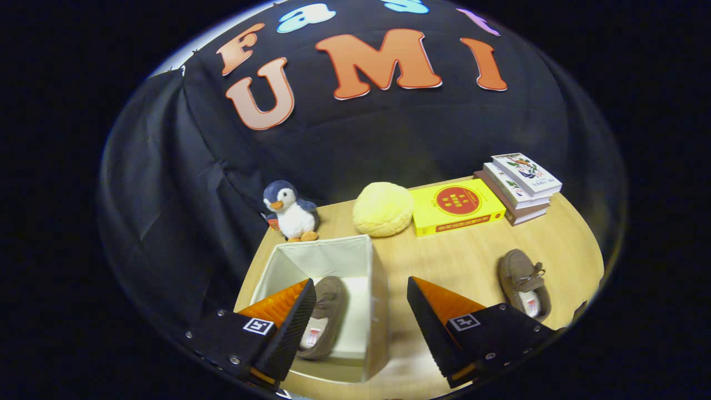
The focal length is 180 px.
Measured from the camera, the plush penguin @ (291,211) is 49.5 cm away.
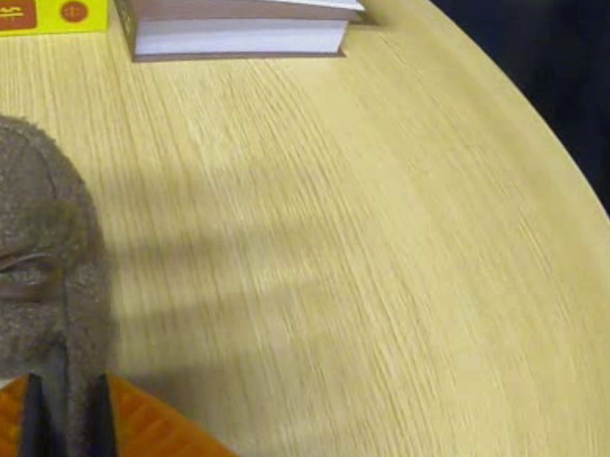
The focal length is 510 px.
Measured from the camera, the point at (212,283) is 23.5 cm away.
